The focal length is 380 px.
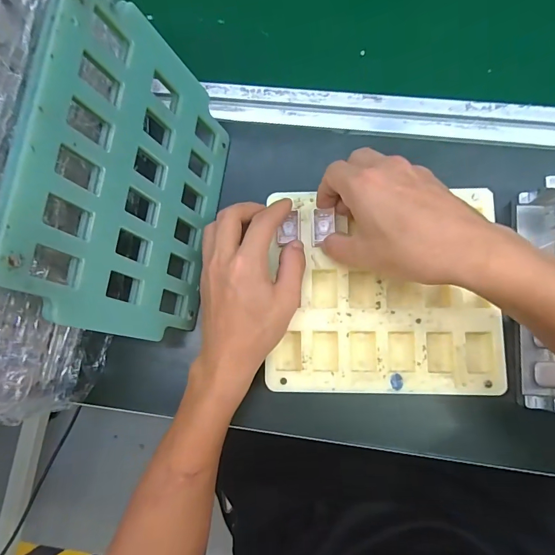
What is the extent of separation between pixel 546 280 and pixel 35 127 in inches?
11.84

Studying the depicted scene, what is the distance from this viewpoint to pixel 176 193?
1.061 feet

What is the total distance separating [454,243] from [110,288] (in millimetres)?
229

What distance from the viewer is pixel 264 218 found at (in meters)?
0.30

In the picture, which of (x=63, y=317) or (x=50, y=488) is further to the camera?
(x=50, y=488)

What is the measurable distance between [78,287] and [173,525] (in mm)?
186

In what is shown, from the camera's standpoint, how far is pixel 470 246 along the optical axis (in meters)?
0.23

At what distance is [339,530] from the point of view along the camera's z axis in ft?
1.14

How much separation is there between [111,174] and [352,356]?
0.24 m

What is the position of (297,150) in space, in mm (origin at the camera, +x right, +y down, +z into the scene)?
(19, -127, 396)

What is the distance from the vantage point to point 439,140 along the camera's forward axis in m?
0.39

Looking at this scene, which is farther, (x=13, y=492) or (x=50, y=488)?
(x=50, y=488)

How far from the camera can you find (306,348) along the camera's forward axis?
32.3 cm

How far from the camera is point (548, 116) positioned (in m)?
0.39

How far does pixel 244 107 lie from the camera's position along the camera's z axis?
0.40 m

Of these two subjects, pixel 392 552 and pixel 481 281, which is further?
pixel 392 552

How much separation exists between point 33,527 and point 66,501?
9.6 cm

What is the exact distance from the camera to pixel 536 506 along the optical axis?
0.39m

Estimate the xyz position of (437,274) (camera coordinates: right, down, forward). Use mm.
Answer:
(100, -1, 243)

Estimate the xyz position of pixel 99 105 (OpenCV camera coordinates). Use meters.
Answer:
(-0.119, -0.113, 0.257)

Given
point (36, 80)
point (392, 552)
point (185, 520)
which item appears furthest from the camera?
point (392, 552)

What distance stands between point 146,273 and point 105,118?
11.0cm

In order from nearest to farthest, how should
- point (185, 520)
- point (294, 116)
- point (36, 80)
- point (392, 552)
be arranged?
point (36, 80) < point (185, 520) < point (392, 552) < point (294, 116)
